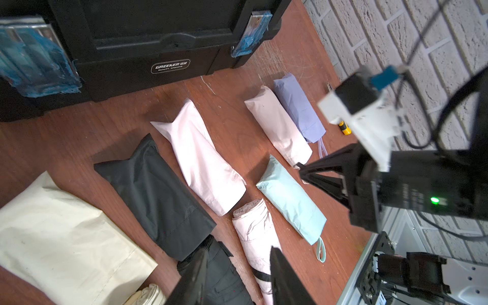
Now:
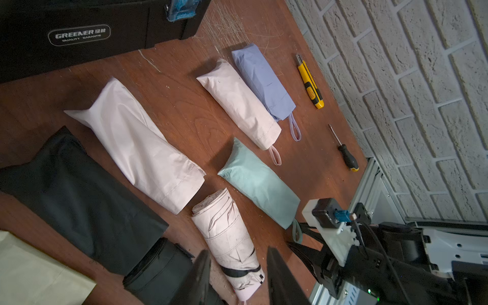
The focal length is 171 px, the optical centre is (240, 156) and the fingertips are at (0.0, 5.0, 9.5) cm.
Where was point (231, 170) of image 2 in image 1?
[268, 183]
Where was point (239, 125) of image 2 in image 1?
[275, 144]
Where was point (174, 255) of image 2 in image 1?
[219, 251]
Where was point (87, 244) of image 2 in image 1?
[154, 230]
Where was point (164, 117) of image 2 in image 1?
[215, 132]
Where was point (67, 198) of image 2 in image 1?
[145, 190]
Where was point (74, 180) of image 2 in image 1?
[151, 177]
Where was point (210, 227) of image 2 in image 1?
[249, 231]
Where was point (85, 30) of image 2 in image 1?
[174, 63]
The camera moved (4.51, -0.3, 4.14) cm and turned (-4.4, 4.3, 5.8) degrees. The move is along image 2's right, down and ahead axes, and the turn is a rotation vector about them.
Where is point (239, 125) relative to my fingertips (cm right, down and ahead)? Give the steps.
Same point in image 1: (275, 144)
Lens distortion: small
With the camera's turn undone = (275, 144) rotated by (4.4, -4.3, -5.8) degrees = (260, 128)
Parallax in x = 260 - 239 = 21 px
Pixels from centre = 260 - 240 = 20 px
Depth = (focal length * move right - pixels from centre * move ahead) / parallax = (171 * 4.51 - 20 * 4.14) / 21 = (771.21 - 82.8) / 21 = 688.41 / 21 = 32.8 cm
Right of the camera: about -0.1 cm
Down from the camera: about -5.7 cm
From the fingertips = (right, down, depth) - fingertips = (-0.1, -5.7, 32.8) - (0.0, 5.0, 9.5) = (-0.1, -10.7, 23.3) cm
Between the fingers? no
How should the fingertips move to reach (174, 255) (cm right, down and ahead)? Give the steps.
Same point in image 1: (219, 251)
Lens distortion: small
With the camera's turn undone = (219, 251) rotated by (4.4, -4.3, -5.8) degrees = (216, 238)
Parallax in x = 216 - 174 = 42 px
Pixels from centre = 216 - 240 = -24 px
Depth = (focal length * move right - pixels from centre * move ahead) / parallax = (171 * 4.51 - (-24) * 4.14) / 42 = (771.21 - (-99.36)) / 42 = 870.57 / 42 = 20.7 cm
Right of the camera: about -8.0 cm
Down from the camera: about 11.1 cm
From the fingertips = (right, down, depth) - fingertips = (-8.0, 11.1, 20.7) - (0.0, 5.0, 9.5) = (-8.0, 6.1, 11.2) cm
Between the fingers? no
